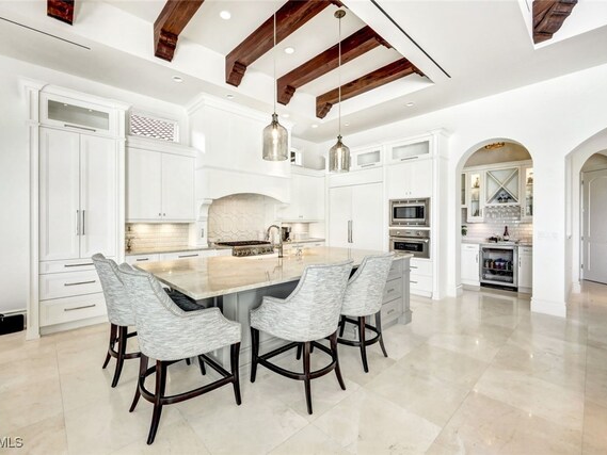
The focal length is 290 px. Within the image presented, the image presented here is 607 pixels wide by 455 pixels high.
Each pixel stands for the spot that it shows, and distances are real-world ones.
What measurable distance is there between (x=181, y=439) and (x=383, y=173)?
4.73m

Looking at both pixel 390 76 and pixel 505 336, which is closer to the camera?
pixel 505 336

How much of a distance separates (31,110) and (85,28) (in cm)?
102

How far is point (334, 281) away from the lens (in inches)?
75.4

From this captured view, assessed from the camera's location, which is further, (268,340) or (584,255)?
(584,255)

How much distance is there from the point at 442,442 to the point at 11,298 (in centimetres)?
443

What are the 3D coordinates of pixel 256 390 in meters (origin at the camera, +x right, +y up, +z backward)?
(-0.35, -1.19, -2.08)

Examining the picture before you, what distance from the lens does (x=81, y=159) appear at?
3189 mm

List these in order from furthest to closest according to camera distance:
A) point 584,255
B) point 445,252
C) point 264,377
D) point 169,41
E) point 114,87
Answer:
1. point 584,255
2. point 445,252
3. point 114,87
4. point 169,41
5. point 264,377

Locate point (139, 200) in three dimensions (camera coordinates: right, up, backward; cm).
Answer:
(-221, 36, -376)

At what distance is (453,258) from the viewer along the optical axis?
192 inches

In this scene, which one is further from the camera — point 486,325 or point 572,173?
point 572,173

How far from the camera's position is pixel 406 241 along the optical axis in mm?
4958

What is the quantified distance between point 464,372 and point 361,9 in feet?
10.7

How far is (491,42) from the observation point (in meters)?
3.16

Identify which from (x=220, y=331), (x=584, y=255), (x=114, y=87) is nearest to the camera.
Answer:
(x=220, y=331)

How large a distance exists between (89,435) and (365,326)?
208 cm

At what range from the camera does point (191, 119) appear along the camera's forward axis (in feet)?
14.7

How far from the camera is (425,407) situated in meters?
1.96

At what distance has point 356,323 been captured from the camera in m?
2.92

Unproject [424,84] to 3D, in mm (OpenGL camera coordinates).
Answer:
(1706, 2036, -4196)

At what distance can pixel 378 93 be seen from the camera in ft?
15.5

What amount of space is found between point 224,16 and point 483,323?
4618 mm
